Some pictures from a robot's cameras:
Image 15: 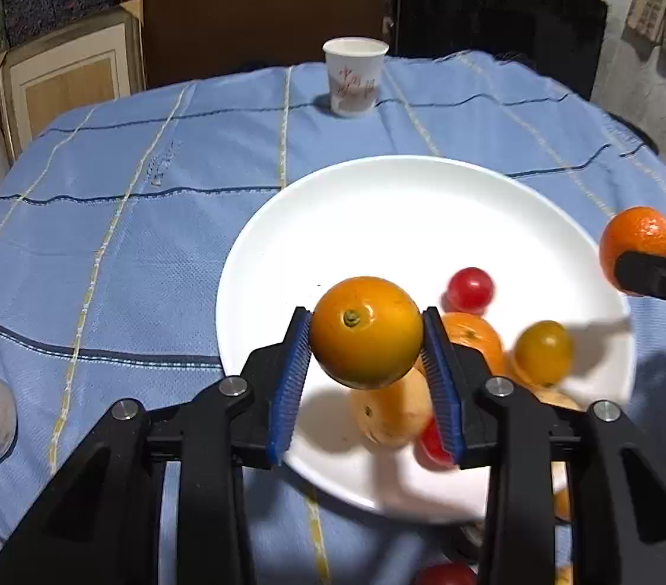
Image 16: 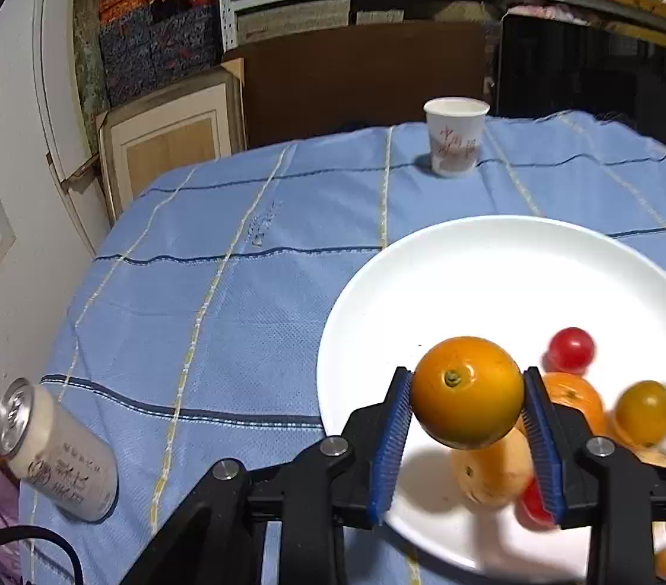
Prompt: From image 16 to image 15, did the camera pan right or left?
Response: right

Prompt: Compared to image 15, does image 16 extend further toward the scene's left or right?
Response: left

